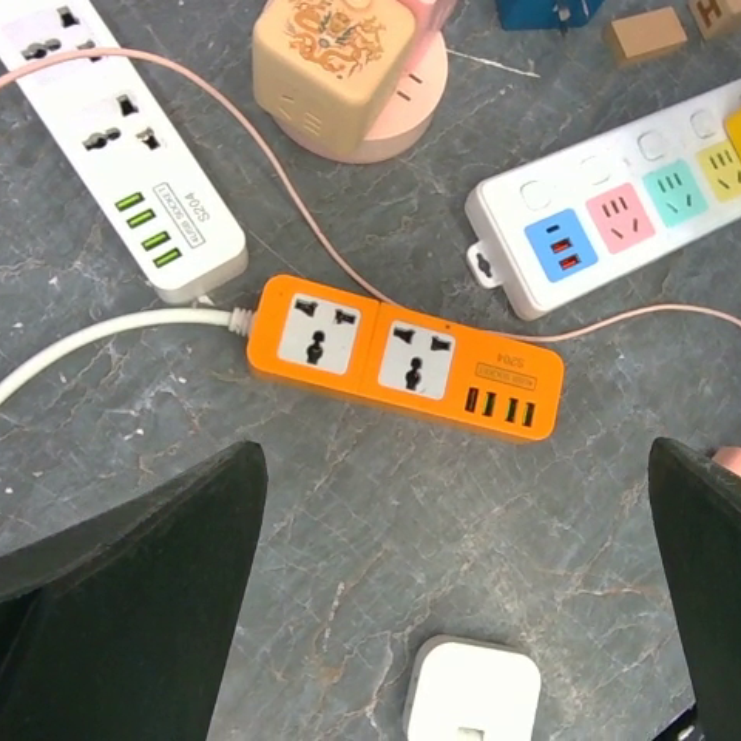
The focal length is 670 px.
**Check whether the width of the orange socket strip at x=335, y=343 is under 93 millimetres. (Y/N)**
Y.

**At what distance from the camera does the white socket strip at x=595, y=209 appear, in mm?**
375

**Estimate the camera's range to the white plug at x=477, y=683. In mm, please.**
334

